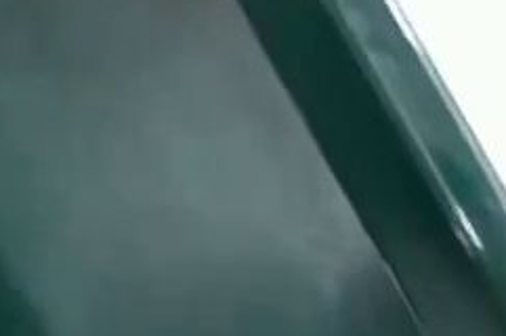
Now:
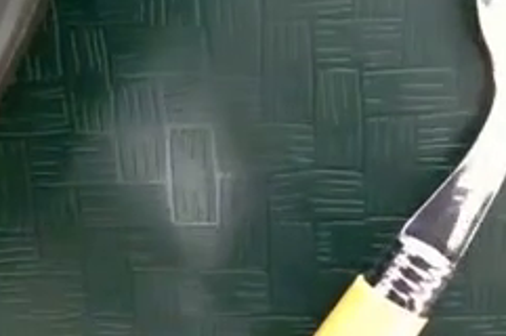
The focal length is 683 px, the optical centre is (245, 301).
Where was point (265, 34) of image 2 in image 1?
out of view
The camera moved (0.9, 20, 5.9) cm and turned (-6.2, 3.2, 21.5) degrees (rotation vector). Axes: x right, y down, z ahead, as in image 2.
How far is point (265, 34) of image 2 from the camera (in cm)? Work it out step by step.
Same point in image 1: out of view, so can't triangulate
Estimated depth ≈ 11.1 cm
